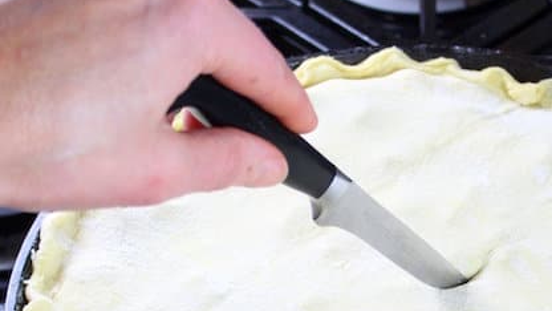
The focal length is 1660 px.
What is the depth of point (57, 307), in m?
0.646
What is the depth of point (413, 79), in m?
0.742
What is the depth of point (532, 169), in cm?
70.3
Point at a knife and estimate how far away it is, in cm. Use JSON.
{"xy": [324, 184], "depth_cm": 58.6}
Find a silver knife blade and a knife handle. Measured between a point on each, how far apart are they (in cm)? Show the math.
Silver knife blade: pixel (384, 233), depth ≈ 62.4 cm
Knife handle: pixel (262, 126), depth ≈ 54.6 cm
Gap across the image ≈ 4.8 cm
Depth gap = 62.4 − 54.6 = 7.8 cm
Total distance = √(gap across the image² + depth gap²) = √(4.8² + 7.8²) = 9.2 cm
